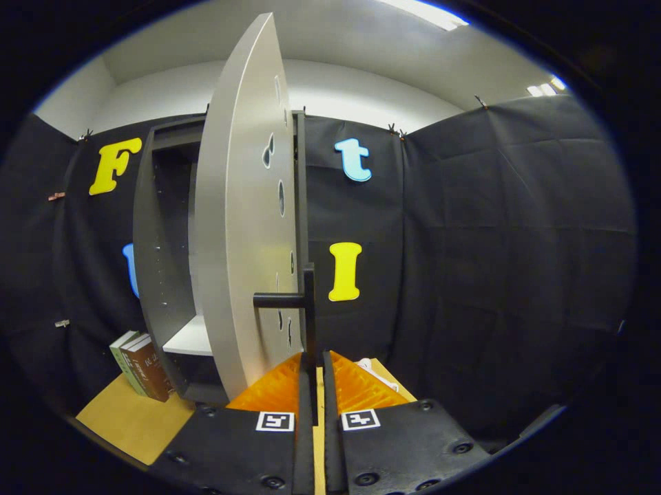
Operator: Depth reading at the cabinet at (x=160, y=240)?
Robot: 43.9 cm
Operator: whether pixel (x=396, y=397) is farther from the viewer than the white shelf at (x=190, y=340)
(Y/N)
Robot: N
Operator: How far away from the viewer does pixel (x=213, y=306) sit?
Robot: 9.3 cm
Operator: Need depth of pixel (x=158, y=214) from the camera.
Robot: 42.6 cm
